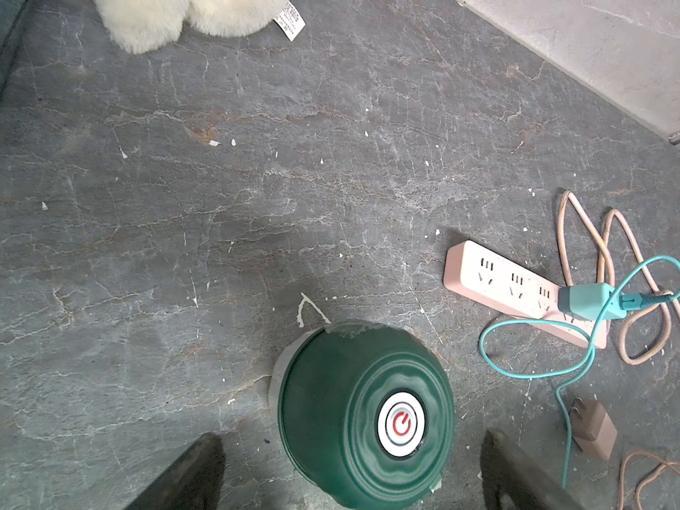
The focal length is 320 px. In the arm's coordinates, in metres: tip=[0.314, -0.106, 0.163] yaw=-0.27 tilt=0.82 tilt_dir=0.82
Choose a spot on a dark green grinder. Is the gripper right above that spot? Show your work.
Dark green grinder: at (360, 398)
Going straight down, the gripper lands at: (286, 412)
Error right in the image ≈ 0.020 m
Error up in the image ≈ 0.009 m
Image right, in the arm's axes = (cos(yaw), sin(yaw)) = (cos(-0.27), sin(-0.27)) = (0.964, -0.267)
Image up, in the arm's axes = (-sin(yaw), cos(yaw)) = (0.267, 0.964)
Move = error right × image right + error up × image up = 0.020 × (0.964, -0.267) + 0.009 × (0.267, 0.964) = (0.022, 0.003) m
Goal = tip + move = (0.314, -0.106) + (0.022, 0.003) = (0.336, -0.103) m
Length of the move = √(0.022² + 0.003²) = 0.022 m
Lined up (within 0.02 m)? 0.022 ≥ 0.02, so no
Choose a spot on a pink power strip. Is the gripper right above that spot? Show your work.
Pink power strip: at (490, 279)
Going straight down, the gripper lands at: (286, 412)
Error right in the image ≈ 0.205 m
Error up in the image ≈ 0.091 m
Image right, in the arm's axes = (cos(yaw), sin(yaw)) = (cos(-0.27), sin(-0.27)) = (0.964, -0.267)
Image up, in the arm's axes = (-sin(yaw), cos(yaw)) = (0.267, 0.964)
Move = error right × image right + error up × image up = 0.205 × (0.964, -0.267) + 0.091 × (0.267, 0.964) = (0.222, 0.033) m
Goal = tip + move = (0.314, -0.106) + (0.222, 0.033) = (0.536, -0.073) m
Length of the move = √(0.222² + 0.033²) = 0.224 m
Lined up (within 0.02 m)? 0.224 ≥ 0.02, so no
